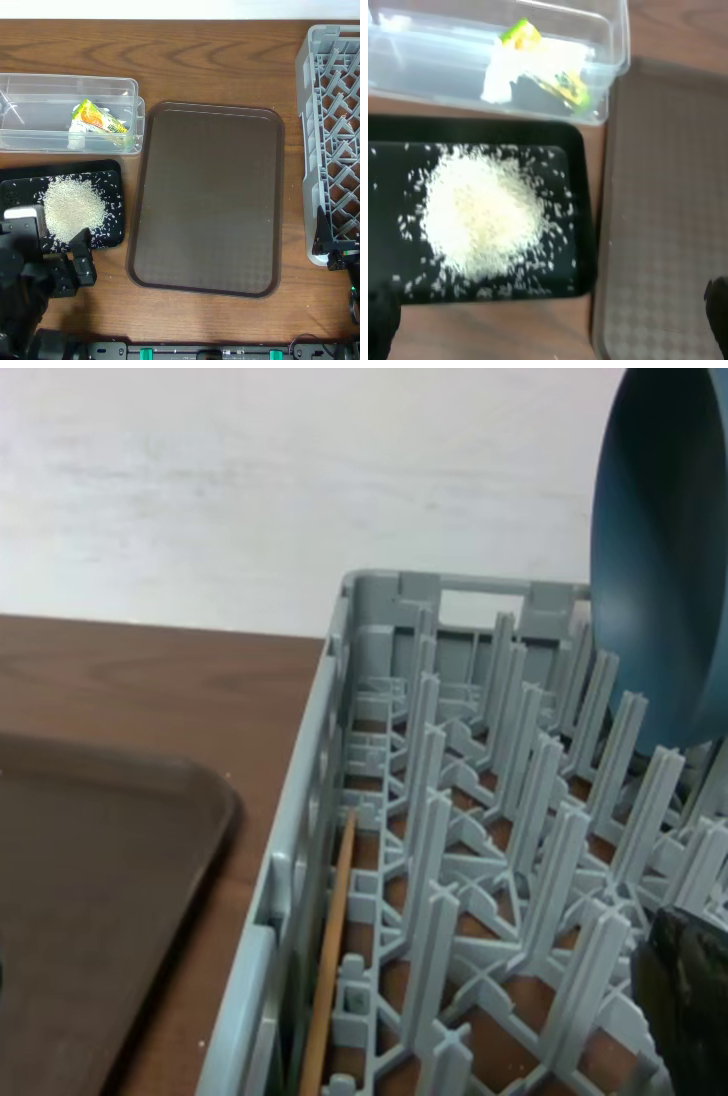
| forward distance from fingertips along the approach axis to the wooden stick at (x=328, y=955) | 139 millimeters. |
